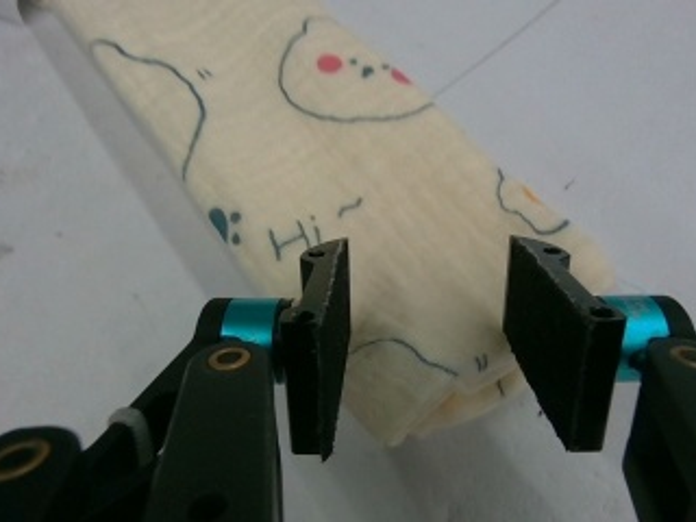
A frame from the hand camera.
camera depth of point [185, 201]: 16 cm
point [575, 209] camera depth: 13 cm
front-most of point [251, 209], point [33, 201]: point [251, 209]
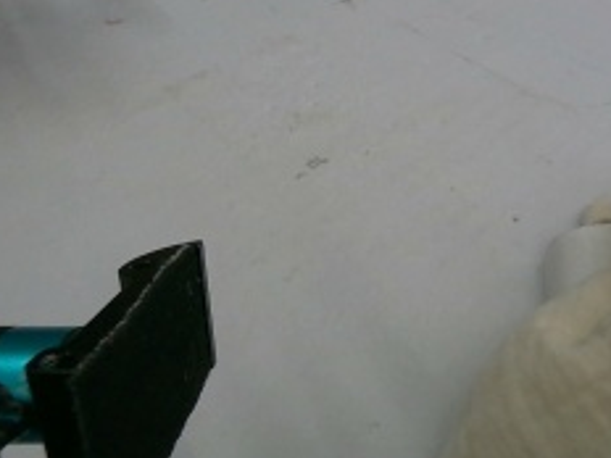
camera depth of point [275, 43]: 31 cm
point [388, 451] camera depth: 15 cm
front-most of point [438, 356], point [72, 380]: point [72, 380]
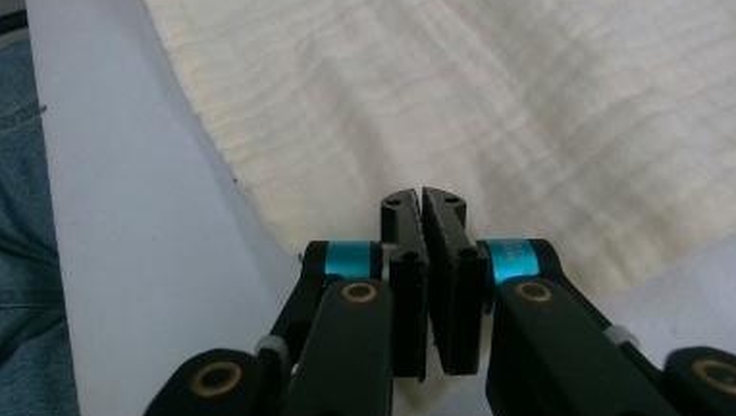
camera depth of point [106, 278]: 12 cm
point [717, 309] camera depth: 10 cm
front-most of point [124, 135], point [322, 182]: point [322, 182]
